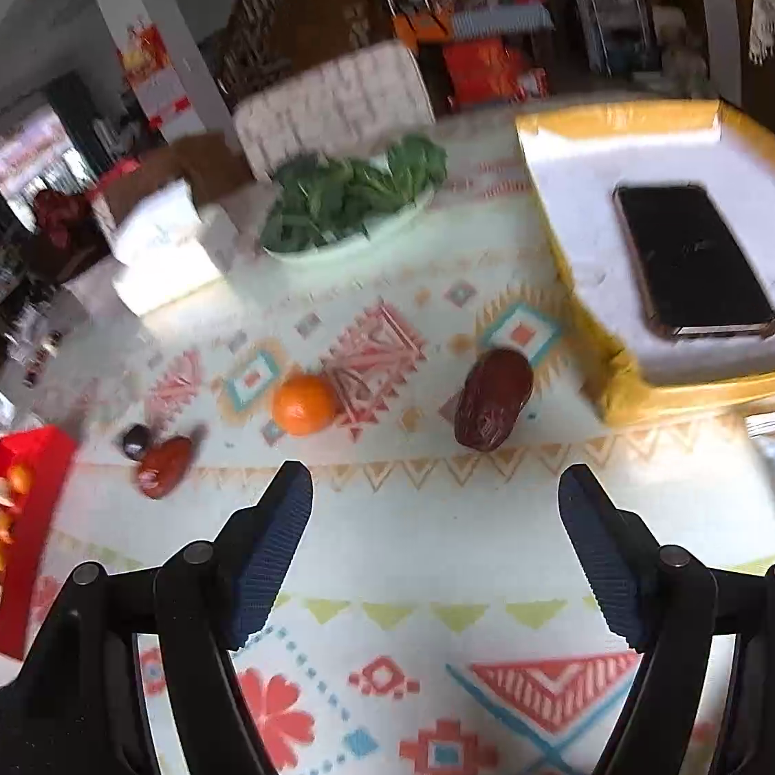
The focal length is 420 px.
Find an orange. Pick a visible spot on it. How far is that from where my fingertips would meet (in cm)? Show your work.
Where the fingertips would meet: at (436, 473), depth ≈ 12.9 cm
Orange: at (304, 402), depth ≈ 20.7 cm
Forward = object depth - fingertip depth = 20.7 - 12.9 = 7.8 cm
Right of the fingertips ≈ -6.7 cm
Down from the fingertips ≈ -1.4 cm
Total distance = sqrt(forward^2 + right^2 + down^2) = sqrt(7.8^2 + (-6.7)^2 + (-1.4)^2) = 10.4 cm
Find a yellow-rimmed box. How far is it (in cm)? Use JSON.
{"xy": [716, 147], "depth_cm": 30.9}
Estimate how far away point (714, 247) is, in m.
0.212
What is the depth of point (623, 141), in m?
0.341
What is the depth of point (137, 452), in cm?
24.4
